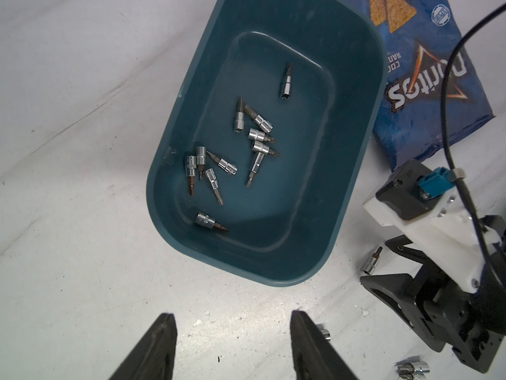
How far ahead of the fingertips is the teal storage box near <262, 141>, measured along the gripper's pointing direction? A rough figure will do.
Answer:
182 millimeters forward.
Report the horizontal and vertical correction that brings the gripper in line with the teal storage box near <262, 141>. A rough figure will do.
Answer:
Move 45 millimeters to the right and 27 millimeters up to align with the teal storage box near <262, 141>.
